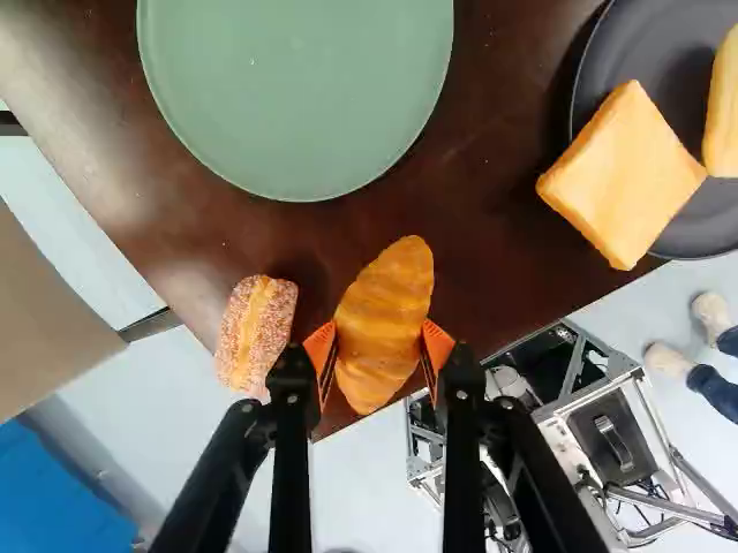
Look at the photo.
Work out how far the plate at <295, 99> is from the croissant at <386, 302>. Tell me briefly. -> My estimate is 20.0 cm.
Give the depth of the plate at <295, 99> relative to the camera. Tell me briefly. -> It's 23.2 cm away.
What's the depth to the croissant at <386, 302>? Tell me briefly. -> It's 15.4 cm away.
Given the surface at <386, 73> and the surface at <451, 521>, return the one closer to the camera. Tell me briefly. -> Going with the surface at <451, 521>.
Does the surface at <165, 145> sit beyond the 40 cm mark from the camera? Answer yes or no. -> no
